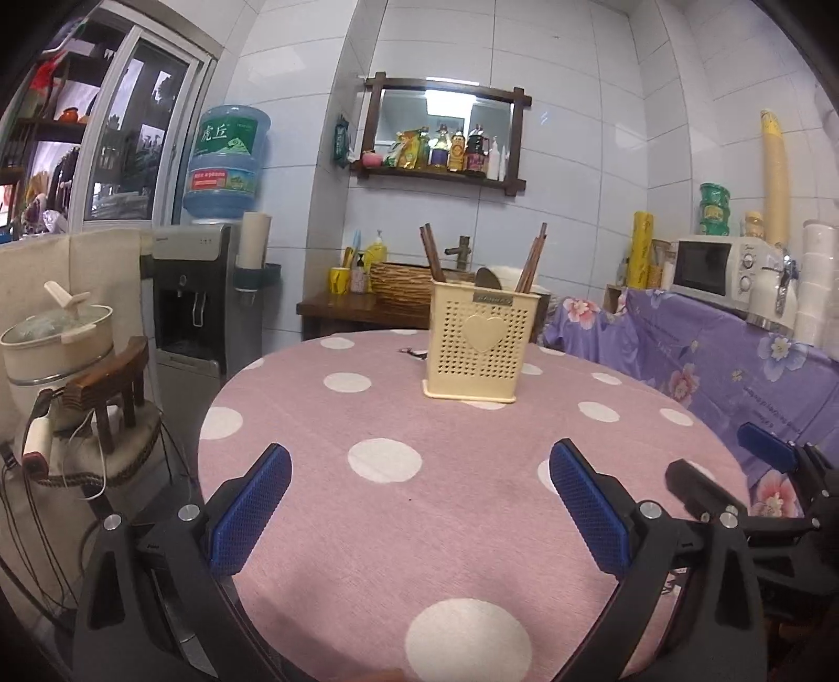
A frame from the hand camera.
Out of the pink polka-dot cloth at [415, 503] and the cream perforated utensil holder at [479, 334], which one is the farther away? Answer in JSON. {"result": "cream perforated utensil holder"}
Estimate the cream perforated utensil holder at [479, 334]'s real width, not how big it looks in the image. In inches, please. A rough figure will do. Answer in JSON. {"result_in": 5}
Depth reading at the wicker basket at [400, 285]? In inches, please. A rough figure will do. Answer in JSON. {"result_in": 40}
